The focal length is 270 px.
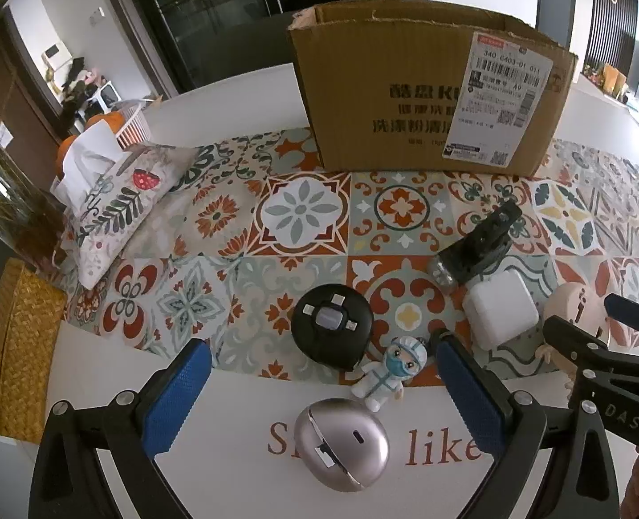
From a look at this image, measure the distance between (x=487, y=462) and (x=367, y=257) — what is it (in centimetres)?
18.3

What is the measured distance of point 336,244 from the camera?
0.742ft

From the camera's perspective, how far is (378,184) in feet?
0.82

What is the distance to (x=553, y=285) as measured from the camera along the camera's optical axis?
16.6 centimetres

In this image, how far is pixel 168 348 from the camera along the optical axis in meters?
0.21

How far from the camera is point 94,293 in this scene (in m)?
0.26

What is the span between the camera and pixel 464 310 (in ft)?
0.58

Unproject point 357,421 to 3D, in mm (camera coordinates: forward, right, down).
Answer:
(134, 21, 91)

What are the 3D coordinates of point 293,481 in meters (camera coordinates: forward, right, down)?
(0.140, -0.019, 0.151)

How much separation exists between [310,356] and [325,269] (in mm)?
75

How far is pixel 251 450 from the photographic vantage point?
0.16 metres

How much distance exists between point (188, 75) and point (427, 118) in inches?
68.90

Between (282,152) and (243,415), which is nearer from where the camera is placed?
(243,415)

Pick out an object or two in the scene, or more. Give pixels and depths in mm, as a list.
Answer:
- cardboard box [425, 103]: 178 mm
- silver egg-shaped case [343, 444]: 126 mm
- worktop [247, 473]: 147 mm

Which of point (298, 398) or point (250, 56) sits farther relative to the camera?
point (250, 56)

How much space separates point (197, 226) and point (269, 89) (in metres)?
0.31

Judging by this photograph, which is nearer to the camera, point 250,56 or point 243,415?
point 243,415

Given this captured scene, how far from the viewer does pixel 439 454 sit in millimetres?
132
